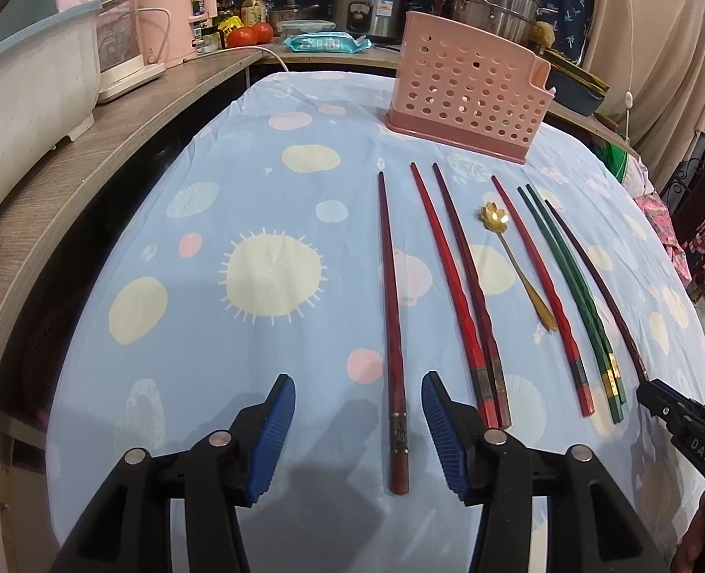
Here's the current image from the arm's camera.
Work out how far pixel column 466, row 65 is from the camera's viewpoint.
Maybe 241 mm.
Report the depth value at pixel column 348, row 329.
It's 166 mm away.
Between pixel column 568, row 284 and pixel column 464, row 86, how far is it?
I get 226 mm.
